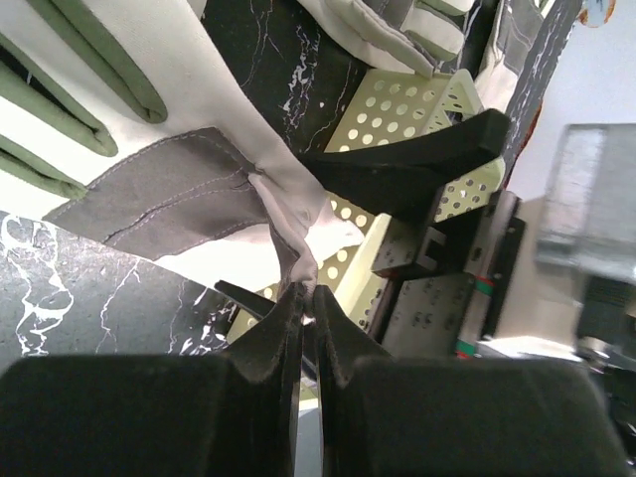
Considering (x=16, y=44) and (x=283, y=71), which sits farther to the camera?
(x=283, y=71)

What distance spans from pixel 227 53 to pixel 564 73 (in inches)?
28.99

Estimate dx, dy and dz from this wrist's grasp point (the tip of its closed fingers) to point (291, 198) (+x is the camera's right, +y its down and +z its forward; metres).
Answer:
(-0.008, -0.040, 0.043)

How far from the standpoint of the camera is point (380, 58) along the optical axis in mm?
317

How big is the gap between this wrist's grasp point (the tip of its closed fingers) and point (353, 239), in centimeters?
14.2

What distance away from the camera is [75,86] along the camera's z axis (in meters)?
0.145

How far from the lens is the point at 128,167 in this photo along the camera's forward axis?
0.179 metres

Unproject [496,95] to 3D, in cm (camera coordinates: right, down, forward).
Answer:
(24.6, -19.3, 51.1)

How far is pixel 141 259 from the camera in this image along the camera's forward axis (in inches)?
10.02

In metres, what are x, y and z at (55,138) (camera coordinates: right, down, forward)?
(-0.106, -0.043, 0.160)

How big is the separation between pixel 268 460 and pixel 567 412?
4.8 cm

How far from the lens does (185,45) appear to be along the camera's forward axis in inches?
5.25

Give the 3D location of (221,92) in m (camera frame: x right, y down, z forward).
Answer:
(-0.033, -0.055, 0.143)

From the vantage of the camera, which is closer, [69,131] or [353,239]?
[69,131]

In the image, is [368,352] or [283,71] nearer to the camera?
[368,352]

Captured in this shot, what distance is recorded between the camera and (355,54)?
0.304 meters

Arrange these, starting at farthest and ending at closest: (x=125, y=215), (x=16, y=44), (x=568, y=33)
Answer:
(x=568, y=33), (x=125, y=215), (x=16, y=44)

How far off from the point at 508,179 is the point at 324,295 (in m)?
0.742

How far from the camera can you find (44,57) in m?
0.139

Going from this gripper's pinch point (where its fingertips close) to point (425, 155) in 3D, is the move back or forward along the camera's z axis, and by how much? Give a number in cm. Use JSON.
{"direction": "forward", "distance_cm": 2.5}

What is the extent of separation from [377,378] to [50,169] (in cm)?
19.0

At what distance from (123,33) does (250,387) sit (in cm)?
13.6

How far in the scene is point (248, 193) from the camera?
189 mm

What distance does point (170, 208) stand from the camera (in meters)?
0.201

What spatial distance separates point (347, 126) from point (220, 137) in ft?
0.605

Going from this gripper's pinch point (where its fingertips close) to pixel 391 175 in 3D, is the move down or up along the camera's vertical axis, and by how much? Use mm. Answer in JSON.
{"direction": "up", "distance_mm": 51}

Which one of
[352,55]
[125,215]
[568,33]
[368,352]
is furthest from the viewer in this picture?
[568,33]
